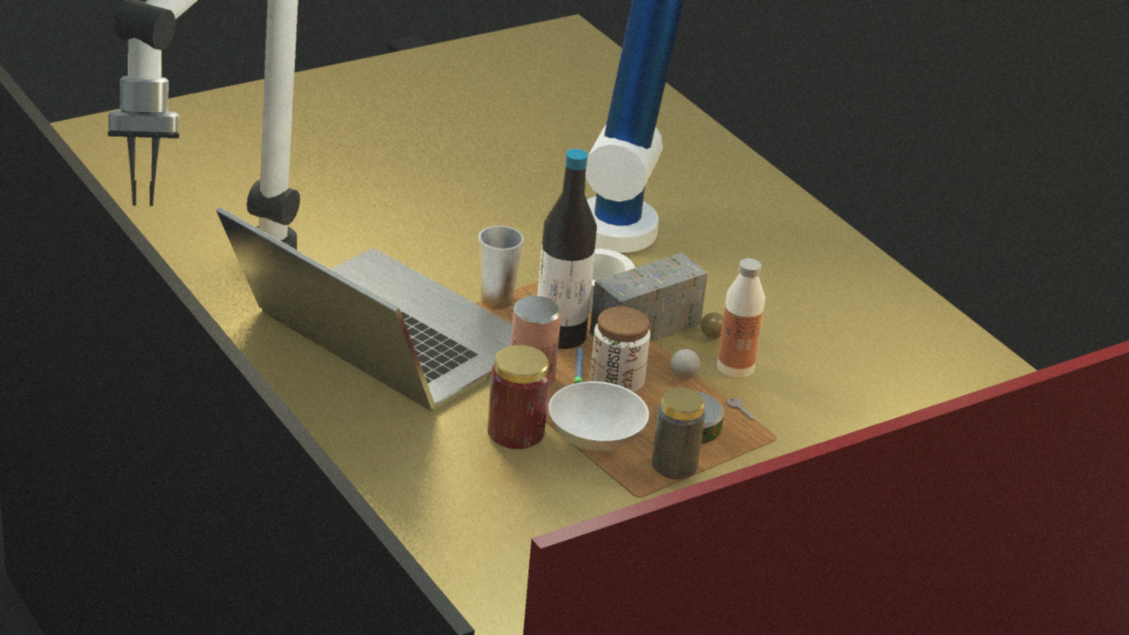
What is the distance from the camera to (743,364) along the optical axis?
3.28 metres

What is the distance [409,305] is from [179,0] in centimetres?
58.6

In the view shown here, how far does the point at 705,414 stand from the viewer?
3.14 meters

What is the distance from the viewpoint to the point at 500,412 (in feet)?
10.08

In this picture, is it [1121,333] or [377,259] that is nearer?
[377,259]

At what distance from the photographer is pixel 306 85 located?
391.7 centimetres

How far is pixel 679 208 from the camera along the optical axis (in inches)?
144.52

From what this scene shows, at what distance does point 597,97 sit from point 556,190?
335 mm

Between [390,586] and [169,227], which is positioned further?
[169,227]

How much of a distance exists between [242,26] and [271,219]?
9.149 ft

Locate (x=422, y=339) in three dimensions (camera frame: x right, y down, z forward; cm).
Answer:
(-20.3, 3.2, 327.9)

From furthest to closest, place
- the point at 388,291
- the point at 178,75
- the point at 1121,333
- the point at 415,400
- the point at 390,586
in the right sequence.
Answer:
the point at 178,75 → the point at 1121,333 → the point at 388,291 → the point at 415,400 → the point at 390,586

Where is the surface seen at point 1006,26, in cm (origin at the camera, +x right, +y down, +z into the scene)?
(123.9, -81.4, 644.4)

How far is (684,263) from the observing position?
11.013ft

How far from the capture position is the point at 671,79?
6.02 m

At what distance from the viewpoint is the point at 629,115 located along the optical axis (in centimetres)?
343.7

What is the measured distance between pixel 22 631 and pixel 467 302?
1217 millimetres
